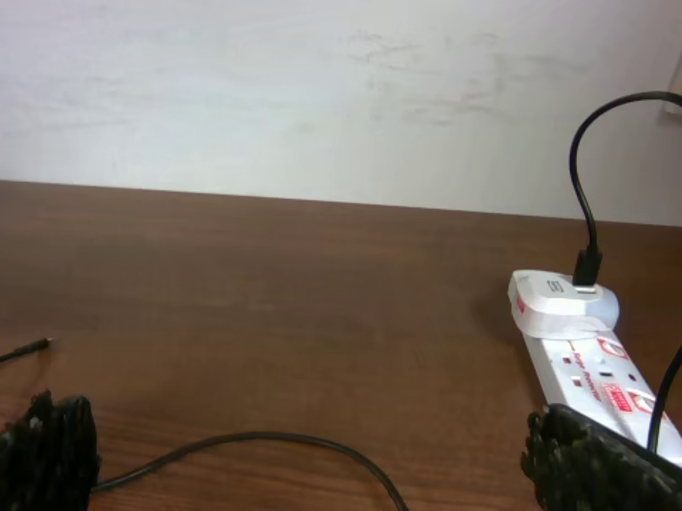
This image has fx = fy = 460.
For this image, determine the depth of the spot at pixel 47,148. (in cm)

Somewhere near 62.2cm.

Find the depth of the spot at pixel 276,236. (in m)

Estimated at 0.535m.

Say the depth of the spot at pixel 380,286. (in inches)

Depth: 17.9in.

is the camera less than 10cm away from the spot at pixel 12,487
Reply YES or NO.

YES

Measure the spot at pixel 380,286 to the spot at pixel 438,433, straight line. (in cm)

Close to 17.6cm.

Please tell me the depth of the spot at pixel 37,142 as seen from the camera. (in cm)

I'd say 61.9cm.

